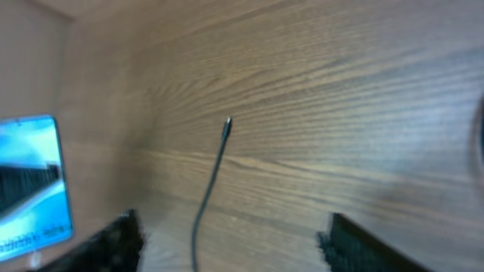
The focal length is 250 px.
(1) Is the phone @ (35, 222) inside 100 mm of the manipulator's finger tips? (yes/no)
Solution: no
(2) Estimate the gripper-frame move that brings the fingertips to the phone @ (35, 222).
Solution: 227 mm to the left, 130 mm down, 131 mm forward
